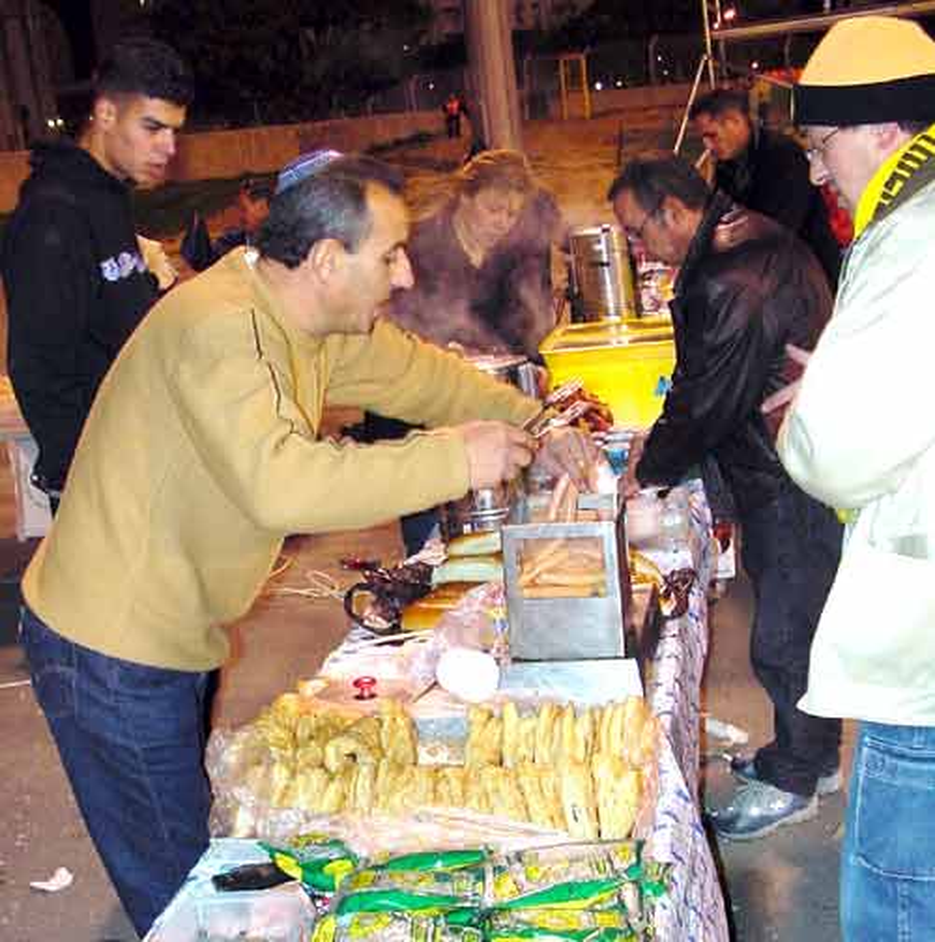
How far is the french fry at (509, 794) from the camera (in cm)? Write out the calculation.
Edge pixels: (501, 766), (515, 820)
Physical size ≈ 8.9 cm
Size in the image = √((515 - 501)² + (820 - 766)²) = 56 px
Focal length ≈ 1230 px
Distance = focal length · physical size / size in the image = 1230 · 8.9 / 56 = 195.5 cm
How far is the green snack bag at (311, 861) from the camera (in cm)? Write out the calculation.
Edge pixels: (270, 859), (360, 859)
Physical size ≈ 13.5 cm
Size in the image = 360 - 270 = 90 px
Distance = focal length · physical size / size in the image = 1230 · 13.5 / 90 = 184.5 cm
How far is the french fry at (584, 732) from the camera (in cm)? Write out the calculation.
Edge pixels: (584, 710), (581, 762)
Physical size ≈ 9.2 cm
Size in the image = √((584 - 581)² + (762 - 710)²) = 52 px
Distance = focal length · physical size / size in the image = 1230 · 9.2 / 52 = 217.6 cm
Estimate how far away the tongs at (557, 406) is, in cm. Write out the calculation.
Edge pixels: (526, 431), (583, 388)
Physical size ≈ 21.9 cm
Size in the image = √((583 - 526)² + (431 - 388)²) = 71 px
Distance = focal length · physical size / size in the image = 1230 · 21.9 / 71 = 379.4 cm
